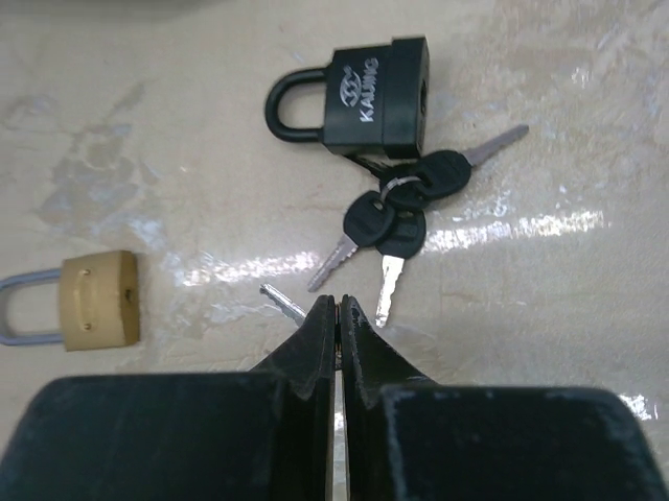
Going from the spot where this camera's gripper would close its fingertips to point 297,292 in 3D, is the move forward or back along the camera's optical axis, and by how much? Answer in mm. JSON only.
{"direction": "forward", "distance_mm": 76}

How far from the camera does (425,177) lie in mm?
197

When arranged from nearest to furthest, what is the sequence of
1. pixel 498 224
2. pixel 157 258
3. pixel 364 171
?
pixel 498 224 < pixel 364 171 < pixel 157 258

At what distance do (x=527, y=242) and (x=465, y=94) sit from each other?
0.083 meters

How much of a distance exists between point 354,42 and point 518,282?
15.8 cm

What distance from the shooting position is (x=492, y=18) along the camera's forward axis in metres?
0.212

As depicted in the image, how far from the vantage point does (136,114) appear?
0.265 meters

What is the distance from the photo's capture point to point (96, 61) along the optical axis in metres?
0.279

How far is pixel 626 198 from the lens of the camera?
0.188 m

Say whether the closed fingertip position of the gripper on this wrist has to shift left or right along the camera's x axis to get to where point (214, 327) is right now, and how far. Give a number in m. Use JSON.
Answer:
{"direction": "left", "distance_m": 0.072}

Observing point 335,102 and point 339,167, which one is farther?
point 339,167

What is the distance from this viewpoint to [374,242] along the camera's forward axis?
20.6cm

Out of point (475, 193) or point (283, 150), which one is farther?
point (283, 150)

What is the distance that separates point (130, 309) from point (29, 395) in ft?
0.330

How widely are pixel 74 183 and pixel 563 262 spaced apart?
0.300 metres

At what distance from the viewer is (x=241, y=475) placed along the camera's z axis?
30 millimetres

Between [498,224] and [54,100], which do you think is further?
[54,100]

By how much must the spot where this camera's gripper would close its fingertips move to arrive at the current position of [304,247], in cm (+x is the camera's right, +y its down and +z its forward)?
(-1.9, -2.3, 7.7)

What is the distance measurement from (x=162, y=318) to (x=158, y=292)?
16 millimetres

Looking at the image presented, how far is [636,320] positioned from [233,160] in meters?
0.223

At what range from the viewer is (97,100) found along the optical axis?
27.5 centimetres

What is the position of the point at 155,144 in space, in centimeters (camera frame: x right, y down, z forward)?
(-11.9, -7.1, 25.9)

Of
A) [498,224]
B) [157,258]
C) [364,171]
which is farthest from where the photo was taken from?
[157,258]

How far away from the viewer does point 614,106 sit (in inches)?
7.61

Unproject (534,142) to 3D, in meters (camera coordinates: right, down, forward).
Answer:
(0.094, -0.056, 0.201)

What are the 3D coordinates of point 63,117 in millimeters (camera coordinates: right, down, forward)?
(-194, -97, 281)

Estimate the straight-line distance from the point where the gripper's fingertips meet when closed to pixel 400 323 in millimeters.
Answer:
69
